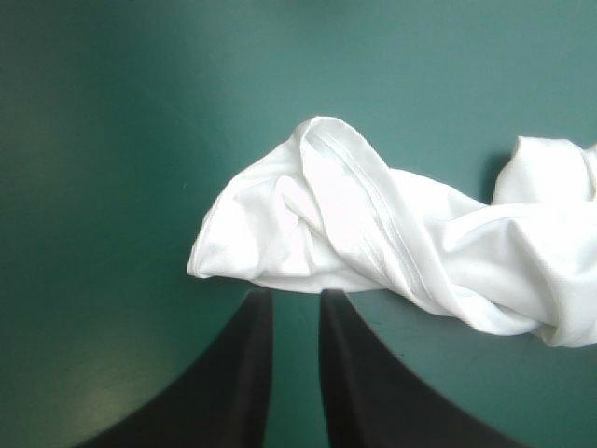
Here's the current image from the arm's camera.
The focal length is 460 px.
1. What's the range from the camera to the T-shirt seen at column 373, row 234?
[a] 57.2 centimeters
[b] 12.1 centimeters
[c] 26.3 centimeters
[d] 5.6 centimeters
[c] 26.3 centimeters
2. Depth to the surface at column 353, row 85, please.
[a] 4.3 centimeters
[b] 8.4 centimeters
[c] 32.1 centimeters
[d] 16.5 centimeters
[c] 32.1 centimeters
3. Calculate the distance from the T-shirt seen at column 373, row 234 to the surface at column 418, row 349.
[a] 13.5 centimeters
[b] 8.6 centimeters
[b] 8.6 centimeters
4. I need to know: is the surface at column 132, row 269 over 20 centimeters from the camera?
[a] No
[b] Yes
[b] Yes
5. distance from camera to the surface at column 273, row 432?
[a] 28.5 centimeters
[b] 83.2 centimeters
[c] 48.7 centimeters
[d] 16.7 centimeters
[a] 28.5 centimeters
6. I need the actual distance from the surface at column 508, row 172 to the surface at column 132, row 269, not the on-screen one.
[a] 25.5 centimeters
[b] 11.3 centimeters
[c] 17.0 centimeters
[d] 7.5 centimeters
[a] 25.5 centimeters
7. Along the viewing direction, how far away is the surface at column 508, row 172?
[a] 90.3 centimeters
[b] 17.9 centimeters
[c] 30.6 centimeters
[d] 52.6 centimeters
[c] 30.6 centimeters
